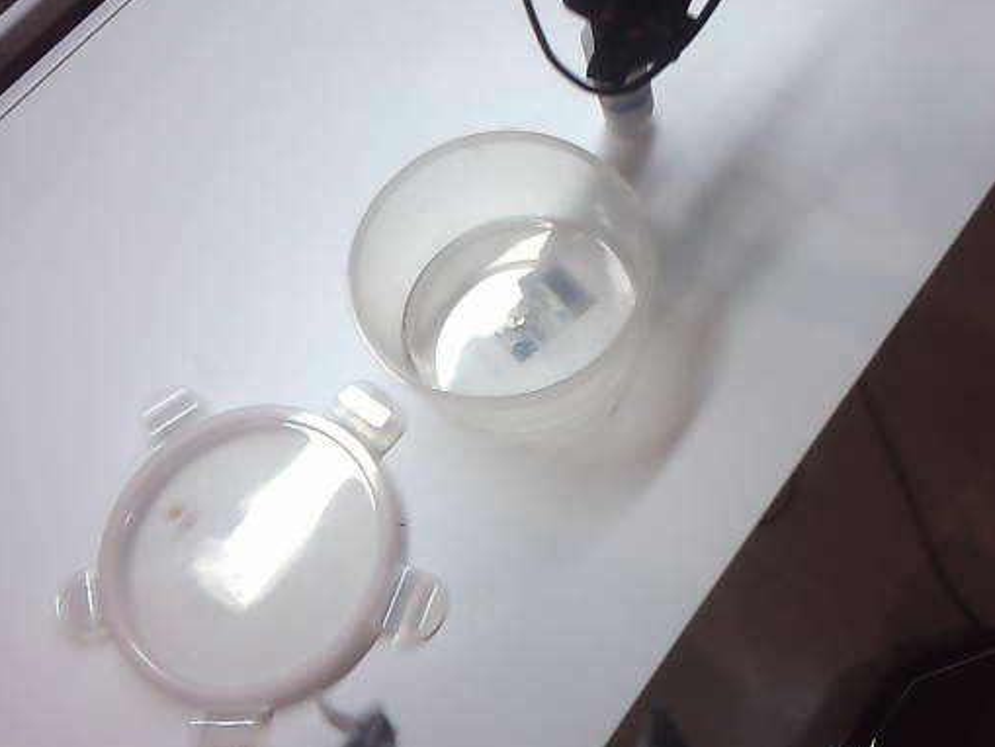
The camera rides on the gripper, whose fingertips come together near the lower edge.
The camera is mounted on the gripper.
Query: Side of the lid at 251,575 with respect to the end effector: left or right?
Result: Left
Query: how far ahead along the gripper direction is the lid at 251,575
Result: 11.7 in
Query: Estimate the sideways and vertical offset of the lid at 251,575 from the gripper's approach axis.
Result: 7.1 in to the left; 9.3 in down
